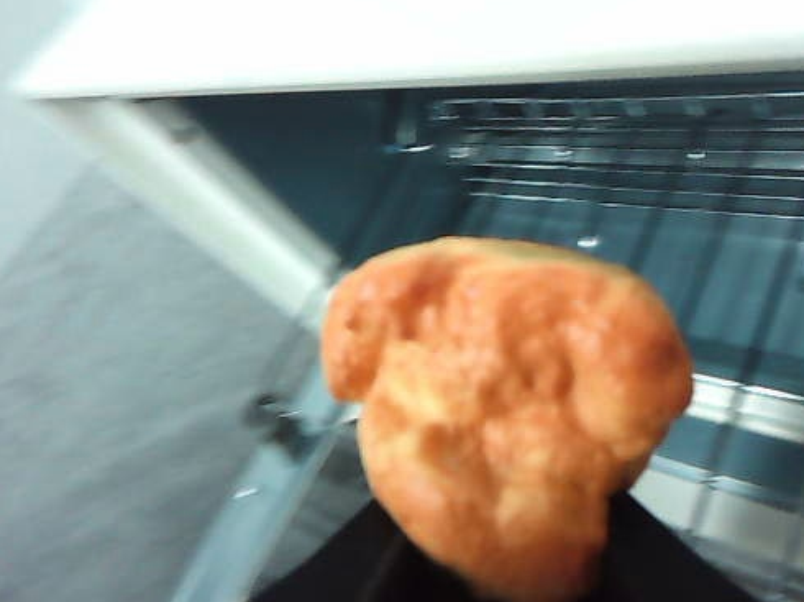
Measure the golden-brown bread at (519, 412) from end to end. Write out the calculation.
Physical span ≈ 4.3 cm
Edge pixels: (329, 312), (638, 476)
Apparent span = √((638 - 329)² + (476 - 312)²) = 350 px
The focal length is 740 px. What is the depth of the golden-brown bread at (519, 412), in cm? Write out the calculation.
Depth = focal length × physical span / apparent span = 740 × 4.3 / 350 = 9.1 cm
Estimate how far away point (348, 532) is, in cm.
9.2
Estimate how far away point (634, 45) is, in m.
0.109
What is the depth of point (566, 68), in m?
0.119
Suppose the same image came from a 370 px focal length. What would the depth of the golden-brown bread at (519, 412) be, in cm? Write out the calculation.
Depth = focal length × physical span / apparent span = 370 × 4.3 / 350 = 4.5 cm
